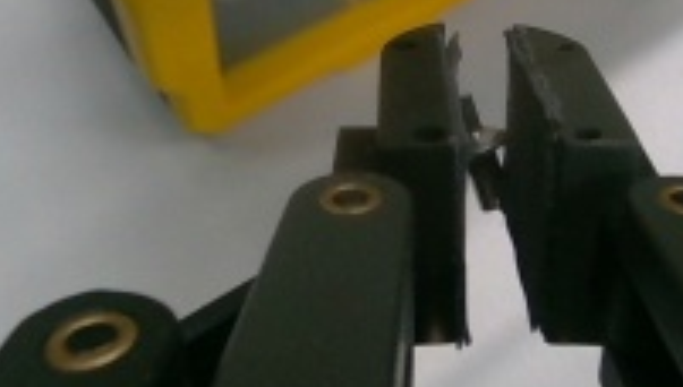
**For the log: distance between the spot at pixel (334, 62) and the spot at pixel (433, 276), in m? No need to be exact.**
I'd say 0.25 m.

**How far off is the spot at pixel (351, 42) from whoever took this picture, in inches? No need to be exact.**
13 in.

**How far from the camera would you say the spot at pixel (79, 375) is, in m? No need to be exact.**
The spot at pixel (79, 375) sits about 0.06 m away.

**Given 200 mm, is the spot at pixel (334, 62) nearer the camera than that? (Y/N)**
N

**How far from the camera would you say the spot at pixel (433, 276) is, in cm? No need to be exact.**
9 cm.

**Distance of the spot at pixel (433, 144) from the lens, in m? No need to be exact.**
Looks like 0.09 m.

